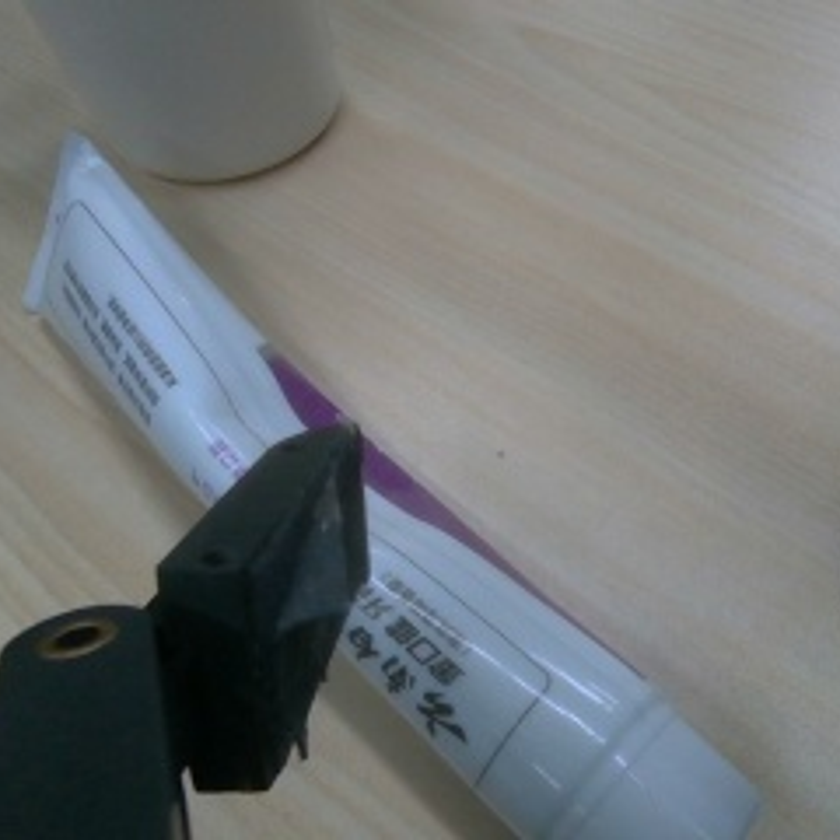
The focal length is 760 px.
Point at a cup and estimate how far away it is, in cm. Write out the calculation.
Pixel: (201, 78)
Edges: (78, 91), (337, 91)
Apparent size = 337 - 78 = 259 px
Physical size ~ 6.6 cm
Depth = focal length * physical size / apparent size = 760 * 6.6 / 259 = 19.4 cm
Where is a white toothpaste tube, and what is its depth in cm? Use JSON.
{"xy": [579, 754], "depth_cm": 10.4}
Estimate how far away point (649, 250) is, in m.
0.199
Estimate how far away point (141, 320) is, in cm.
14.8
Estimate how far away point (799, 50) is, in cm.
24.6
